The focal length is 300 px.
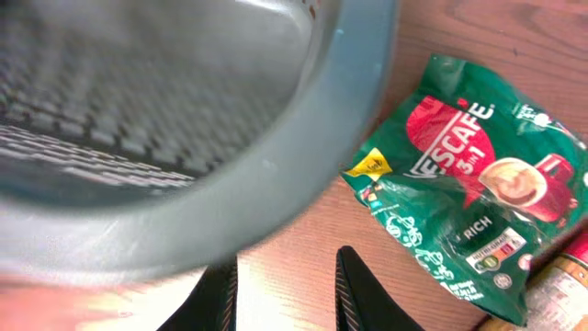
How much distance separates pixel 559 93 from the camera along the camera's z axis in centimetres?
36.3

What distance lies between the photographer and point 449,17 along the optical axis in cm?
38.3

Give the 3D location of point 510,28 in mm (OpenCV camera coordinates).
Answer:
(281, -173, 379)

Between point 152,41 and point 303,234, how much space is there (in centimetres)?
28.1

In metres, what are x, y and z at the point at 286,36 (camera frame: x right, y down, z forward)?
(-0.006, -0.145, 0.339)

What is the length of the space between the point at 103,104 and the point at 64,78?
0.185ft

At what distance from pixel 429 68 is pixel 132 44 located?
33.9 centimetres

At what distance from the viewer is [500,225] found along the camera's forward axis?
253mm

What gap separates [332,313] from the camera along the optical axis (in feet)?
1.053

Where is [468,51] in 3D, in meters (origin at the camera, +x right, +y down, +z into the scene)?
(0.224, -0.142, 0.374)

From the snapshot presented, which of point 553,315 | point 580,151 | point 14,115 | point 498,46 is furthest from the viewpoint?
point 498,46

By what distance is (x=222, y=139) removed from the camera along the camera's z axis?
1.053 feet

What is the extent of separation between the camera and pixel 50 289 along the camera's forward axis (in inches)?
12.87

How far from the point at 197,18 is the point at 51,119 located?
197 millimetres

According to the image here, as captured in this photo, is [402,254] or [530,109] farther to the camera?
[402,254]

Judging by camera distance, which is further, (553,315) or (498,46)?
(498,46)

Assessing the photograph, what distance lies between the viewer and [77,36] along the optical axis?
1.125ft

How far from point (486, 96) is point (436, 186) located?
0.397ft

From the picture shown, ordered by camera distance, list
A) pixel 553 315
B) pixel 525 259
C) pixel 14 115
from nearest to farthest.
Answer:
pixel 525 259 < pixel 553 315 < pixel 14 115

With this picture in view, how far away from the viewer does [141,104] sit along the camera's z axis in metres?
0.330

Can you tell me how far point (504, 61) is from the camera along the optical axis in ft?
1.218

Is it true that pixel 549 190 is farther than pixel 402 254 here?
No

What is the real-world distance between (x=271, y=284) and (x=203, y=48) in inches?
10.88
